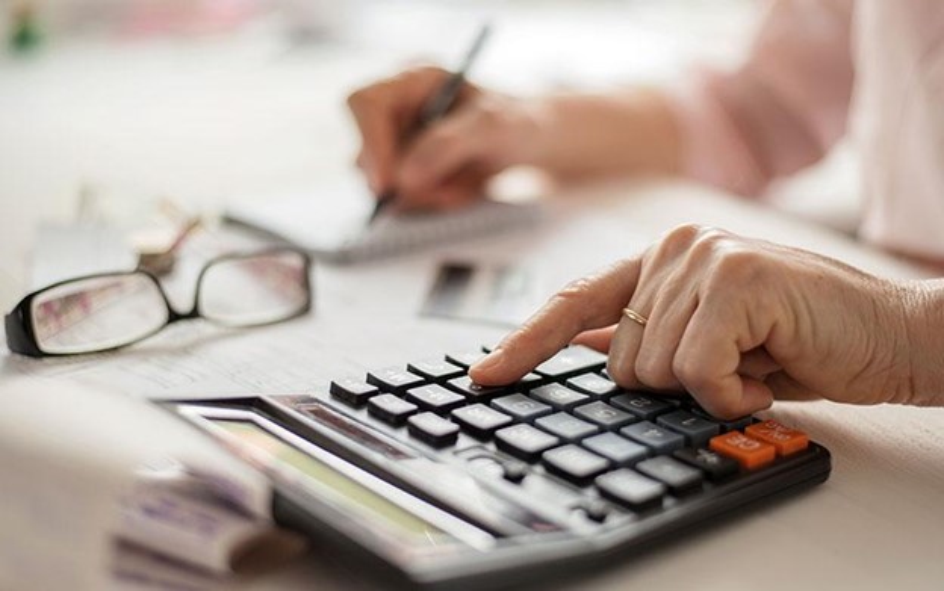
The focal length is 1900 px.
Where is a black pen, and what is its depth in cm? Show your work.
Position in the image: (439, 106)
Edges: (368, 224), (489, 24)
Size in pixels = √((489 − 368)² + (224 − 24)²) = 234 px
Real size ≈ 11.5 cm
Depth = focal length × real size / size in pixels = 1900 × 11.5 / 234 = 93.4 cm
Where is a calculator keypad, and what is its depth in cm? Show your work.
Position in the image: (571, 428)
Edges: (330, 387), (802, 451)
Size in pixels = √((802 − 330)² + (451 − 387)²) = 476 px
Real size ≈ 16.4 cm
Depth = focal length × real size / size in pixels = 1900 × 16.4 / 476 = 65.5 cm
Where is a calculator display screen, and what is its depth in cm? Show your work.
Position in the image: (336, 485)
Edges: (212, 419), (445, 543)
Size in pixels = √((445 − 212)² + (543 − 419)²) = 264 px
Real size ≈ 8.6 cm
Depth = focal length × real size / size in pixels = 1900 × 8.6 / 264 = 61.9 cm
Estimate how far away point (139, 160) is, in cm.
99.8
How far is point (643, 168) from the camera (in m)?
1.03
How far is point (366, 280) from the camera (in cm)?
83.6
